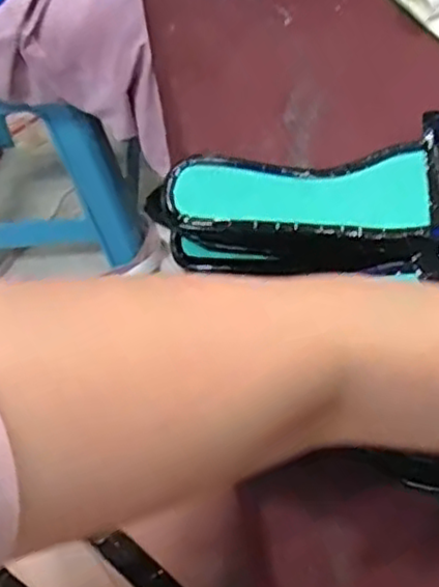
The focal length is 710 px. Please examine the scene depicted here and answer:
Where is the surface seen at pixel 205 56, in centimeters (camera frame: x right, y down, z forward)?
(-1.3, -24.6, 76.8)

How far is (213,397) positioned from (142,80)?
2.942 feet

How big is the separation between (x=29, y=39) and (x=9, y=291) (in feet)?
2.816

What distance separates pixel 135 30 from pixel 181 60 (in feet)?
0.653

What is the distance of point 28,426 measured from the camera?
17.4cm

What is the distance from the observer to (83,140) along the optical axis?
1.205 meters

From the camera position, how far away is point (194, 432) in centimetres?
20.1

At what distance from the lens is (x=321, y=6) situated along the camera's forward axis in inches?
30.09

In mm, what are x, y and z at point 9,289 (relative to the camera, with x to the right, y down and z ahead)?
(-56, -1, 198)

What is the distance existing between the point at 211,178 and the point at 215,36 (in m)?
0.338

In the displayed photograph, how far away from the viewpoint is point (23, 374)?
0.581 ft

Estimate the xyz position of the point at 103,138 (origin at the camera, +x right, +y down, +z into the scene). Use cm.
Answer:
(-19.1, -25.4, 122.2)

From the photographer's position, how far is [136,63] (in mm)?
1002

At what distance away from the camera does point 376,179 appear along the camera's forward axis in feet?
1.584

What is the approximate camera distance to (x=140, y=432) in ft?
0.622

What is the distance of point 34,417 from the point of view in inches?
6.88
